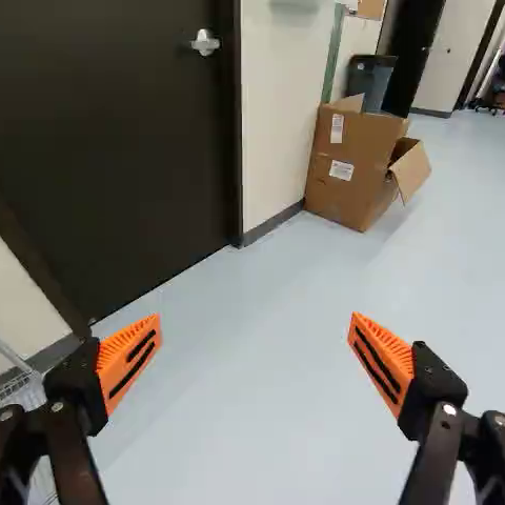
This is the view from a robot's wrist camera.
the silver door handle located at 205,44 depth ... 865 millimeters
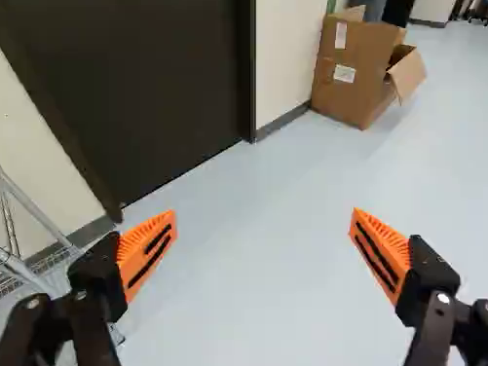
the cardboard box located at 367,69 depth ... 1466 millimeters
